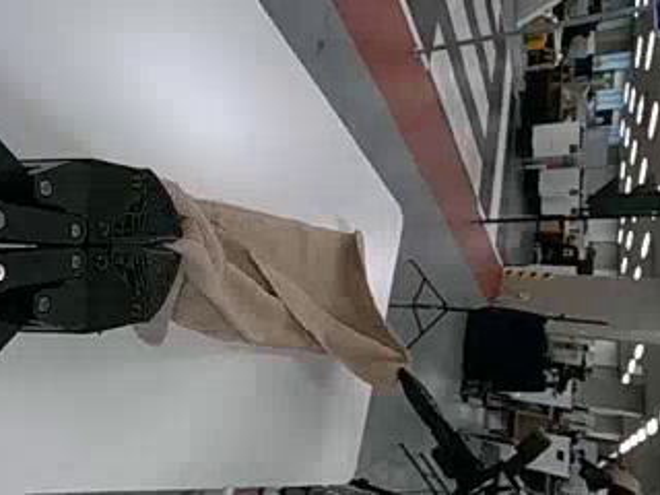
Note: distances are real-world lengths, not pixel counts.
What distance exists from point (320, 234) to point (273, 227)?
0.132 meters

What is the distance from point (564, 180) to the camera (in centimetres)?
888.1

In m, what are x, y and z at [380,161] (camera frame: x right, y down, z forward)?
(0.330, -0.560, 2.925)

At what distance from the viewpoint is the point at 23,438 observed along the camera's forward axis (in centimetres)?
35.8

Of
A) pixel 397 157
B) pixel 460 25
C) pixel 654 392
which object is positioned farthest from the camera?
pixel 654 392

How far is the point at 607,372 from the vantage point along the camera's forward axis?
832.7 cm

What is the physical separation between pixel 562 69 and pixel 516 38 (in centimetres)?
189.5

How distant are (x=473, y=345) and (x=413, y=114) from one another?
274.6 cm

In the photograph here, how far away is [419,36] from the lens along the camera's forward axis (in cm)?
358.1

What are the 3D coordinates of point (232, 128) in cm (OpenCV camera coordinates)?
(-12.3, -14.9, 55.9)

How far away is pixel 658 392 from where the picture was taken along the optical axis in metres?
7.322

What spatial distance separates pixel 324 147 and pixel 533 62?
8.842 m

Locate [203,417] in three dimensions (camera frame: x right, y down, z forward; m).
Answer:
(-0.150, 0.201, 0.527)

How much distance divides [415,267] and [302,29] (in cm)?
196.7

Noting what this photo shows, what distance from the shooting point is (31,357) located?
1.187 ft

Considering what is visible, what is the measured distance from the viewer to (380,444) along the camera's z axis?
314.2 centimetres

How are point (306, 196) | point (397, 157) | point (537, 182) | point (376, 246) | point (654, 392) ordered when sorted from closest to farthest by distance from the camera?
point (306, 196) → point (376, 246) → point (397, 157) → point (654, 392) → point (537, 182)

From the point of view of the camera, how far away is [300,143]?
688mm

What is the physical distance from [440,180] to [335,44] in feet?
6.686

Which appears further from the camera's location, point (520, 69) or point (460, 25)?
point (520, 69)

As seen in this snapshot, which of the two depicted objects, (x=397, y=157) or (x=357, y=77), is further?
(x=397, y=157)

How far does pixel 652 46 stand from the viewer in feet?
26.900

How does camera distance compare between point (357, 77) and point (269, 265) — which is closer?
point (269, 265)
